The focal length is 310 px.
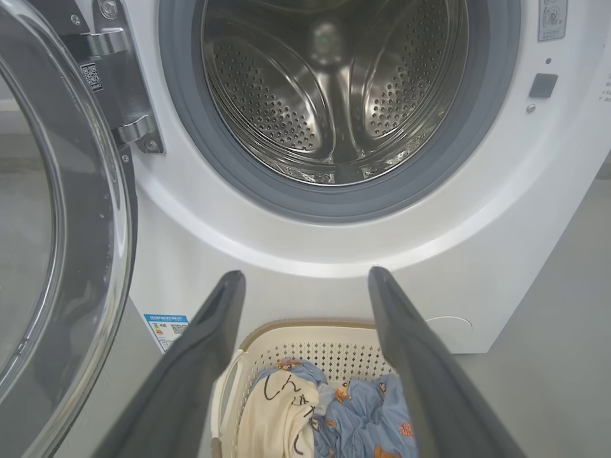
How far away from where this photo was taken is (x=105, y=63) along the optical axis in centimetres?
25.1

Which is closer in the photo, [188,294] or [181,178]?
[181,178]

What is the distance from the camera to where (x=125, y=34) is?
9.98 inches

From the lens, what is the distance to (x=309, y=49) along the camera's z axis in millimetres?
529

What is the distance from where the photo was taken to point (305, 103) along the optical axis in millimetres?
581

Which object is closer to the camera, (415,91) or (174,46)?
(174,46)

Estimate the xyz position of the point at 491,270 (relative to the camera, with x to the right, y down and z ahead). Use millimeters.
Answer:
(246, 55, 413)

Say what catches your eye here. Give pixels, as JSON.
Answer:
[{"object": "door", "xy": [4, 222]}]

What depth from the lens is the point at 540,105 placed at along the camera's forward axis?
0.975 feet

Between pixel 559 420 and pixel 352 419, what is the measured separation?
326mm

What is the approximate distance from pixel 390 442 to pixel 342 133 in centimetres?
50.4

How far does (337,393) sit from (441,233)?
27.9 cm

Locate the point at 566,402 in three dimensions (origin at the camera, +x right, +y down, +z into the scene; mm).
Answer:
(418, 280, 483)

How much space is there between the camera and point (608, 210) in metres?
0.927

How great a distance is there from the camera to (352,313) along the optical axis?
1.548ft

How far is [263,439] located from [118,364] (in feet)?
1.047

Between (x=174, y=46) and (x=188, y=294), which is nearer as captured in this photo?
(x=174, y=46)

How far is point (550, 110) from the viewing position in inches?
11.72
